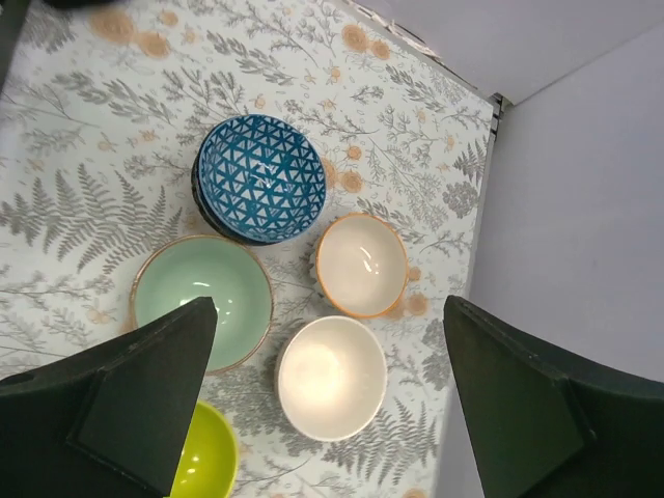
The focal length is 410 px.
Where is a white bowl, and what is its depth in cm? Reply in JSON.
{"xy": [360, 264], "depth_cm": 49.2}
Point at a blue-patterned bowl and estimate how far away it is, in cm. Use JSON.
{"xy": [261, 173], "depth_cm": 40.9}
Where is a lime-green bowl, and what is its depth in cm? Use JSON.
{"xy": [205, 472], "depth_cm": 36.0}
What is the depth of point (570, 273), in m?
0.476
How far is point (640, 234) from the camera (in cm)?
42.1
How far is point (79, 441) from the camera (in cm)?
7.0
